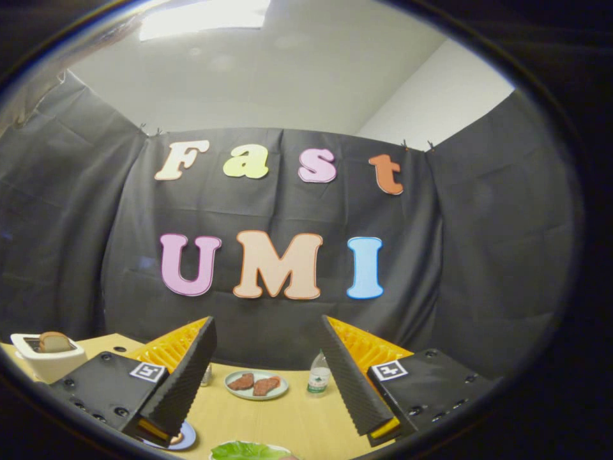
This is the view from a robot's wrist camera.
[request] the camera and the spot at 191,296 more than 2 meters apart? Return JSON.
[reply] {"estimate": false}
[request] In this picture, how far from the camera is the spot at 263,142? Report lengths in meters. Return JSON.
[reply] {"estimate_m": 1.027}
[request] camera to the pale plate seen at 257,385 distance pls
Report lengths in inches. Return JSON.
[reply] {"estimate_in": 18.2}
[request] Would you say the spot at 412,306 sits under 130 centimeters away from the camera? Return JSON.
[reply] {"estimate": true}
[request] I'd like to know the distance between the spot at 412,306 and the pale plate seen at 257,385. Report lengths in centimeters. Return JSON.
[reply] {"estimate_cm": 73.8}
